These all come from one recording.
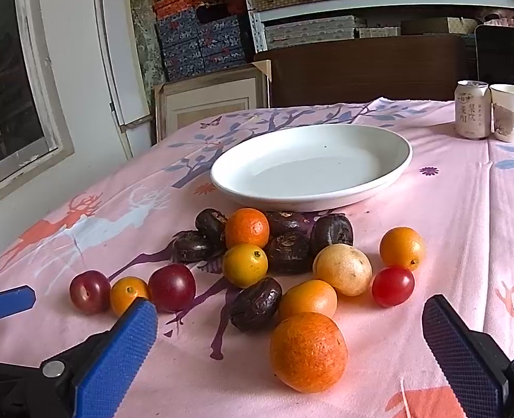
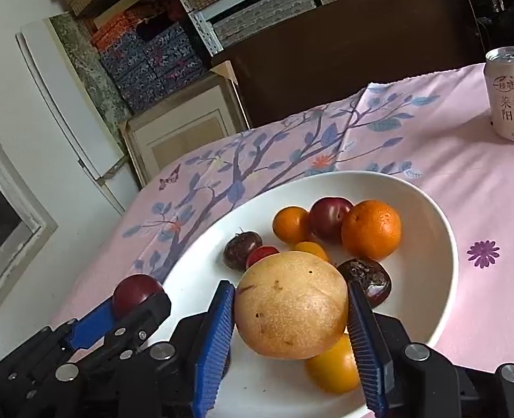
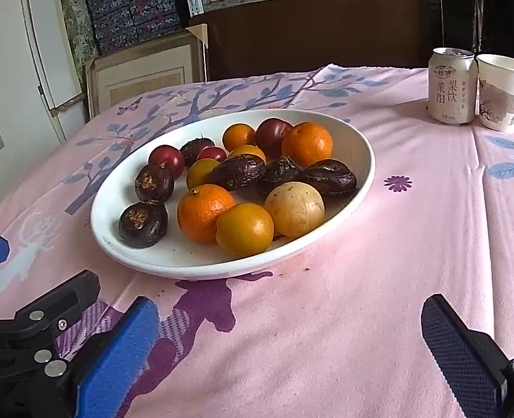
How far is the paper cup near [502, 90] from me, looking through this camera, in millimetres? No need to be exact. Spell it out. Two hundred seventy-eight millimetres
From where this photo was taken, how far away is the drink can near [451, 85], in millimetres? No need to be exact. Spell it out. Three hundred sixteen millimetres
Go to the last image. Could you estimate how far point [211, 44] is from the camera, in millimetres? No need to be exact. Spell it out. One thousand one hundred fifty-four millimetres
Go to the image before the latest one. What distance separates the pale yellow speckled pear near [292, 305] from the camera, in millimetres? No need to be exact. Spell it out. One hundred one millimetres
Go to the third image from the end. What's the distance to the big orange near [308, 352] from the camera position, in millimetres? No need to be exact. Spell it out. One hundred fifty-four millimetres
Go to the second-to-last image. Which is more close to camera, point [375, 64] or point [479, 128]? Point [479, 128]
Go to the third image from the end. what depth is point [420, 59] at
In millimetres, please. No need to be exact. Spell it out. One thousand forty millimetres
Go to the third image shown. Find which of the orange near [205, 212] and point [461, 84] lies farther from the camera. Point [461, 84]
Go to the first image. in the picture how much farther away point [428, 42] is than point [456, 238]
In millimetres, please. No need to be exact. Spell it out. Seven hundred forty-five millimetres
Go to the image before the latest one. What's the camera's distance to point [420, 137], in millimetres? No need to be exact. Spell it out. Three hundred forty-four millimetres
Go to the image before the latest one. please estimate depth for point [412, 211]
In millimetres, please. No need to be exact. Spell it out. Two hundred thirty-five millimetres
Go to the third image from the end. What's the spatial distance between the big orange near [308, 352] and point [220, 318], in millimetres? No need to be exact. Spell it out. One hundred four millimetres
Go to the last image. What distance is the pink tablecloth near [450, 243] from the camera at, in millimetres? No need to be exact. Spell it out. Two hundred five millimetres
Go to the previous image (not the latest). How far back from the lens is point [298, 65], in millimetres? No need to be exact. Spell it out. One thousand fifty-one millimetres
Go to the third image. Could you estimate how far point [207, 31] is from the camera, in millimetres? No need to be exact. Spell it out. One thousand one hundred twenty millimetres
